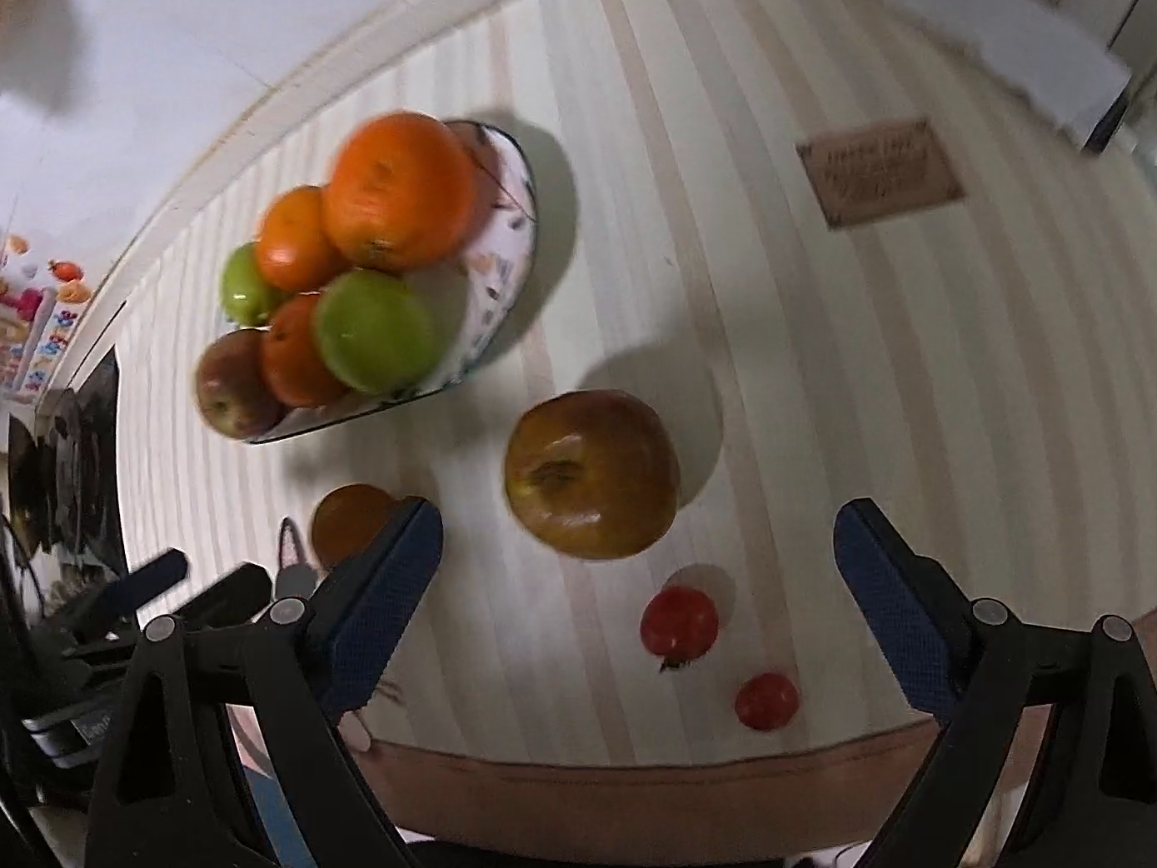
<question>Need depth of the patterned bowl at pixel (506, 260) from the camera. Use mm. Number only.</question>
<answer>237</answer>
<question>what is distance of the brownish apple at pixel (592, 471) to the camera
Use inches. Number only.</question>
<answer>6.5</answer>
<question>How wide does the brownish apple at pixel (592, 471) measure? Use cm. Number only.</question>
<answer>6.2</answer>
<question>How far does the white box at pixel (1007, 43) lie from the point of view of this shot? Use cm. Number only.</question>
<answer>18.5</answer>
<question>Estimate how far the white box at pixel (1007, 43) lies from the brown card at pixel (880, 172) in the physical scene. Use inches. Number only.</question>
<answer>4.9</answer>
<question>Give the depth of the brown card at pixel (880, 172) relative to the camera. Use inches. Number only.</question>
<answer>8.3</answer>
